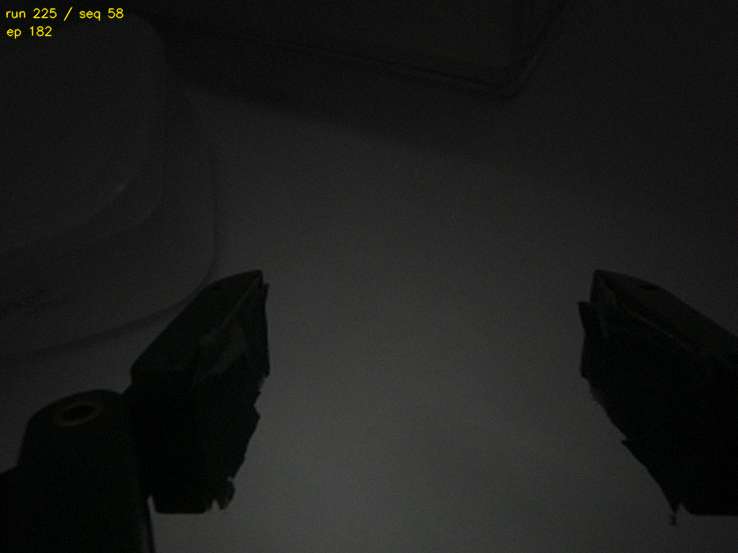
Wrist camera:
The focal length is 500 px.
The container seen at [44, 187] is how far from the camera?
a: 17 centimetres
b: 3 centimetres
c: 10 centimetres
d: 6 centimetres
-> a
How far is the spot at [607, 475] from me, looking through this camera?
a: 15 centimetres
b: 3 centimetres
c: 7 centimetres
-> a
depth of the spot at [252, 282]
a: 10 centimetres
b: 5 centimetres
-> a
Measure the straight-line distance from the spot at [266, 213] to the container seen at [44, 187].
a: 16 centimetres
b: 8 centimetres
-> b
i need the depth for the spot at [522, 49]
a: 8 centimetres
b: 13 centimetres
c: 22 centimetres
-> c
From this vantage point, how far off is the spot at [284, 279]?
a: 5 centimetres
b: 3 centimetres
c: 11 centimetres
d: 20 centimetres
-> d
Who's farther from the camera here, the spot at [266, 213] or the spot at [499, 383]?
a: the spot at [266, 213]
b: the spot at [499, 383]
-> a
